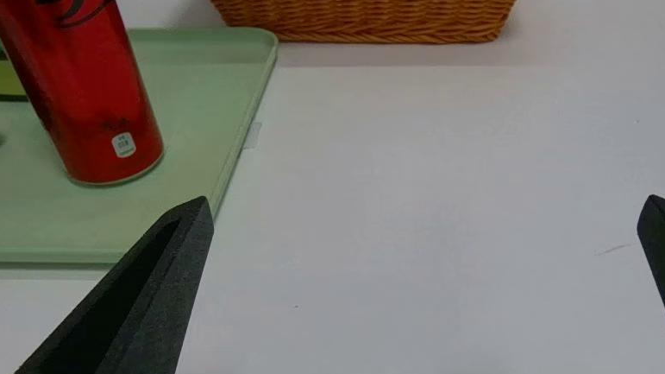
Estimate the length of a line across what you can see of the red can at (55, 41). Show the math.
Physical size: about 5.5 cm
Endpoints: (13, 63), (118, 11)
Size in pixels = sqrt((118 - 13)^2 + (63 - 11)^2) = 117 px
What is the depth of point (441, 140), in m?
0.344
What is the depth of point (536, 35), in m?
0.461
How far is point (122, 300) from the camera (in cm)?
9.0
